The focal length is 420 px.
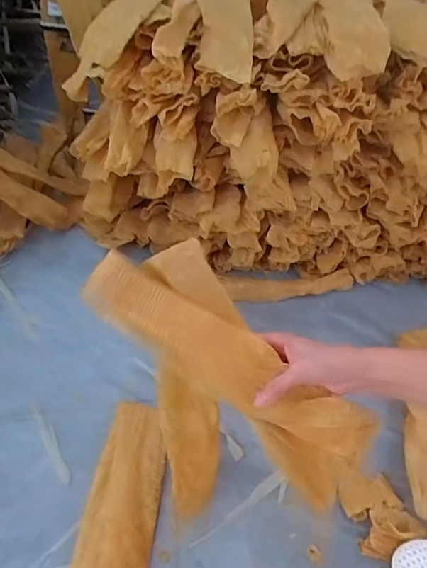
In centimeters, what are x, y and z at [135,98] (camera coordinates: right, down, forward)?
(-12.2, -29.2, 65.5)

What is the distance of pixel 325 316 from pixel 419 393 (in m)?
0.369

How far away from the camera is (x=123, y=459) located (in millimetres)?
580

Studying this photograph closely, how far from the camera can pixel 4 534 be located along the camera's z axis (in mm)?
545

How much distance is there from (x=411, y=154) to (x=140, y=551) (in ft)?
2.099

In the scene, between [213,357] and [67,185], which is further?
[67,185]

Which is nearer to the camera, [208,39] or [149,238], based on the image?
[208,39]

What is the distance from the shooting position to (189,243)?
42.6 cm

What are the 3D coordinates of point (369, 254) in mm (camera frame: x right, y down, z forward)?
(287, -54, 769)

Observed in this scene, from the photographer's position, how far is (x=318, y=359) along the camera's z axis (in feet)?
1.426

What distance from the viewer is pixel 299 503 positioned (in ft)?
1.915

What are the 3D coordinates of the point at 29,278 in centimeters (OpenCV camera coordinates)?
(-35.6, -1.0, 80.9)

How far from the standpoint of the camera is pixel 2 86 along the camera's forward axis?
1.019 m

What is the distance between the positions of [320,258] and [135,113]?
416 millimetres

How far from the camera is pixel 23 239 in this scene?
2.804 ft

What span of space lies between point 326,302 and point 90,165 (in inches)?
19.19

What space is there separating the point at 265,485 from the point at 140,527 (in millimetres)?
181

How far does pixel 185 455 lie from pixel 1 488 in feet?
0.881

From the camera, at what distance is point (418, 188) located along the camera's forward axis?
65.0 cm

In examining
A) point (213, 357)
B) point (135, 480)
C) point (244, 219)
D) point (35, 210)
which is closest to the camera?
point (213, 357)

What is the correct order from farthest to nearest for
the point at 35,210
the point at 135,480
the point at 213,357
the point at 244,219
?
the point at 35,210
the point at 244,219
the point at 135,480
the point at 213,357

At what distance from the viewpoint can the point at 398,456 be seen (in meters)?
0.628

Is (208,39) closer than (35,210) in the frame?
Yes
